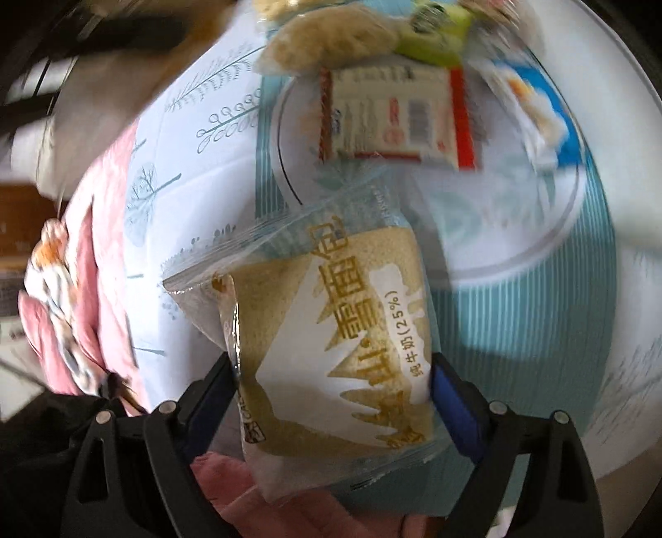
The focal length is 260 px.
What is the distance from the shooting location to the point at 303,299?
0.102m

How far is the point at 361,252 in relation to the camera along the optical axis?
10.1 centimetres

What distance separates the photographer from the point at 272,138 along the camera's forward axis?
15.1 cm

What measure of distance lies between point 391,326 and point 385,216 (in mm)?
47

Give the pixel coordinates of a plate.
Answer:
[550,243]

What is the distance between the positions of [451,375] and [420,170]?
4.10 inches

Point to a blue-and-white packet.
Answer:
(537, 103)

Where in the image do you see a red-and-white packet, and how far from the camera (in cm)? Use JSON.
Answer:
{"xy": [396, 119], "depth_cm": 11.0}

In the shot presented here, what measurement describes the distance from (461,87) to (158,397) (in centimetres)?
40.4

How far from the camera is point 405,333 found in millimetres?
99

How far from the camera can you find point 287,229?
105 millimetres

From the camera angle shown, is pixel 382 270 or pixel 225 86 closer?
pixel 382 270

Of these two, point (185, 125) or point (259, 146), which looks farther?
point (185, 125)

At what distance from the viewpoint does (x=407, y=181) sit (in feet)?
0.409

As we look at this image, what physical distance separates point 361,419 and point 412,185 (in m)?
0.119

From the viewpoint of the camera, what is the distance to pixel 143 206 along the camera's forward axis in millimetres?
213

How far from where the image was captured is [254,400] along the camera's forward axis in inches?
4.05

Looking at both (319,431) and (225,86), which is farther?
(225,86)

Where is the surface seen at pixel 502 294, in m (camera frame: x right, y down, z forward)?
(0.091, 0.005, 0.112)

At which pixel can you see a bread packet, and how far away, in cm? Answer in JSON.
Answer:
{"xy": [331, 348], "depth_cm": 10.1}

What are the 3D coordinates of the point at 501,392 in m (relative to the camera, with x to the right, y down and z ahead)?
(0.100, 0.063, 0.114)
